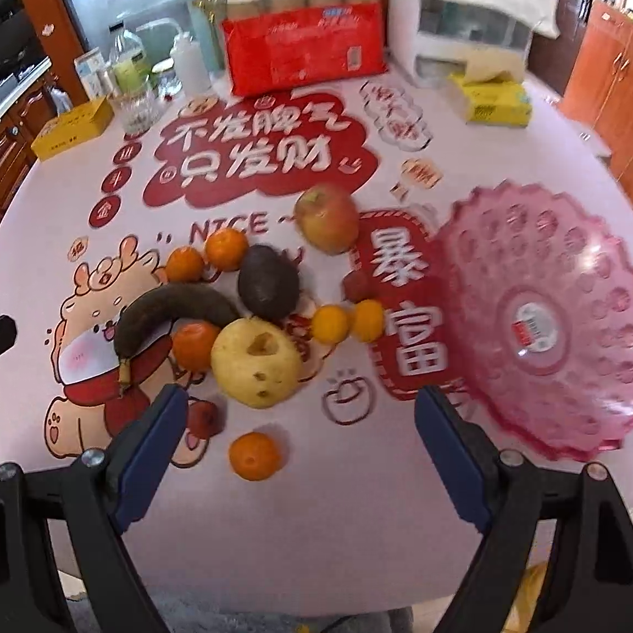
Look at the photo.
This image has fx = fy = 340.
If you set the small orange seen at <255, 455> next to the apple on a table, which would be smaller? the small orange
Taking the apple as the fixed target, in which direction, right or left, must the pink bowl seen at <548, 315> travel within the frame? left
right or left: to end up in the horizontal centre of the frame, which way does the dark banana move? right
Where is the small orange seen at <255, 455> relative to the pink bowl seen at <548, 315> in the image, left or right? left
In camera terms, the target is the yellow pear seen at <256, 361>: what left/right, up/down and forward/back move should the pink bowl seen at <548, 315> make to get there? 11.5 inches left, then 1.1 inches down, then 1.8 inches back
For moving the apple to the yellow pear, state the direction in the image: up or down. down
